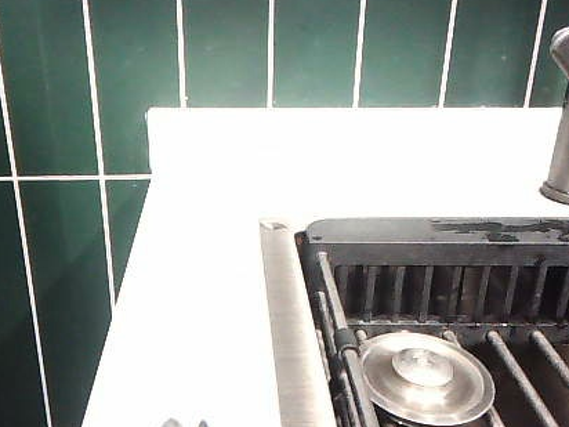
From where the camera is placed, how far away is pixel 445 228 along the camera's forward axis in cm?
45.8

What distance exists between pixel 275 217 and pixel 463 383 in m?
0.18

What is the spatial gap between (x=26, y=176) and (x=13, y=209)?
0.118ft

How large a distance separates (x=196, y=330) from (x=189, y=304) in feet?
0.09

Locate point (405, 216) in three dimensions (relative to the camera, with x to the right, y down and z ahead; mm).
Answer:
(95, 2, 500)

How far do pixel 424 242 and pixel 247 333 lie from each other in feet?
0.52

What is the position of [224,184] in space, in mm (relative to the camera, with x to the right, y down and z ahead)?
(-53, -25, 547)

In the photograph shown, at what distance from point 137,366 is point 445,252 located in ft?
0.75

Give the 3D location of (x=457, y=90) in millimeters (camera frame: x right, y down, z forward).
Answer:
(155, -110, 569)

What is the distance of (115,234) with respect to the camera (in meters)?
0.59

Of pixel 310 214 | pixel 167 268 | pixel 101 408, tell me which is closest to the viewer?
pixel 101 408

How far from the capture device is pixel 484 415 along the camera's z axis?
39.1cm

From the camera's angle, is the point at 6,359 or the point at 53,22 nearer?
the point at 53,22

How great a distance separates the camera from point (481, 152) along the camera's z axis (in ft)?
1.90

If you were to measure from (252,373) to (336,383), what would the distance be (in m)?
0.06

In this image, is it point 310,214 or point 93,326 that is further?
point 93,326

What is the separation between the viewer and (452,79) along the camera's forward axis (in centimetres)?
56.5

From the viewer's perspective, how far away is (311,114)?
21.97 inches

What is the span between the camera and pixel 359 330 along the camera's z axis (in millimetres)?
457

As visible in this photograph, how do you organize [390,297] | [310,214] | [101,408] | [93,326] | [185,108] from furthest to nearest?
[93,326], [185,108], [310,214], [390,297], [101,408]

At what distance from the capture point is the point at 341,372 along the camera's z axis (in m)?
0.34

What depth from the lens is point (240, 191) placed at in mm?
533
